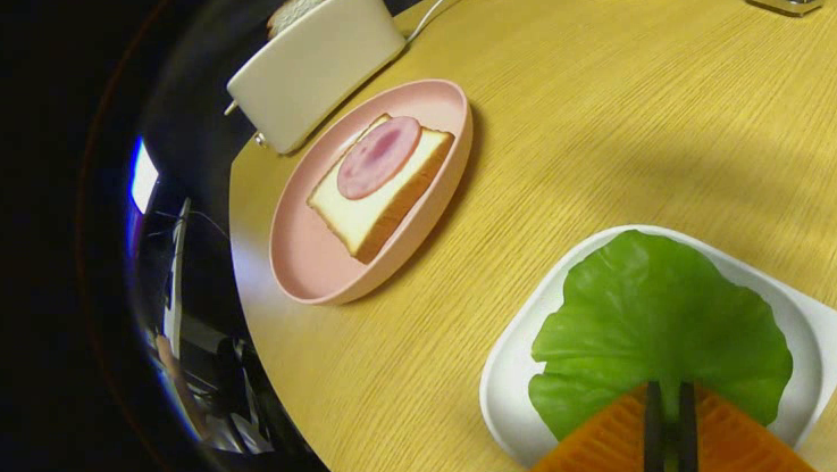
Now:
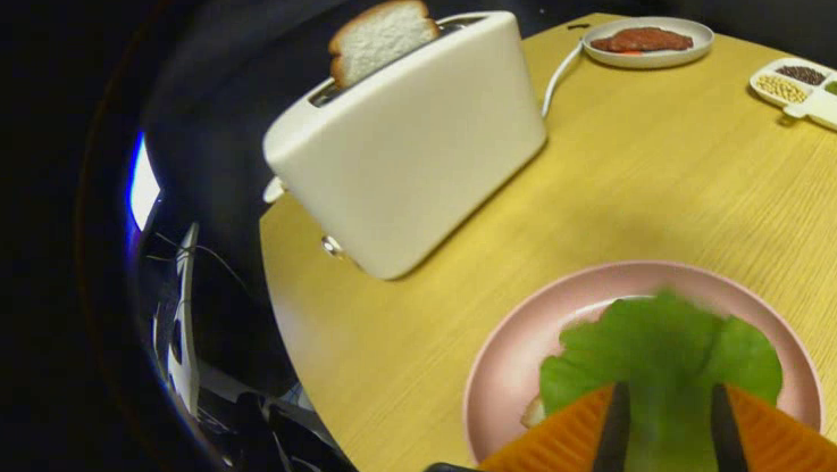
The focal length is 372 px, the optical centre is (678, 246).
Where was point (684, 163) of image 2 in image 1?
[489, 42]
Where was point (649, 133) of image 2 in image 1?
[479, 31]
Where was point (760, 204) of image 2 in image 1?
[528, 53]
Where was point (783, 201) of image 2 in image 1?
[548, 48]
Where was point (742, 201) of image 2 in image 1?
[514, 55]
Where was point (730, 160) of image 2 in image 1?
[525, 32]
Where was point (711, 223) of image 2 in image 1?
[482, 73]
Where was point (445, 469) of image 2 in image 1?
on the gripper
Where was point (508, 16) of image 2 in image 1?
out of view
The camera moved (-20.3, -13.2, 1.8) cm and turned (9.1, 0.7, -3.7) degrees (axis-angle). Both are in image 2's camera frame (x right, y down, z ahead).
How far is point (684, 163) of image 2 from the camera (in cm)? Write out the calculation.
Match in image 1: (489, 42)
Lens distortion: too large to triangulate
Depth: about 33.2 cm
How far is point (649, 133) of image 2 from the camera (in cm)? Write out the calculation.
Match in image 1: (479, 31)
Lens distortion: too large to triangulate
Depth: about 36.2 cm
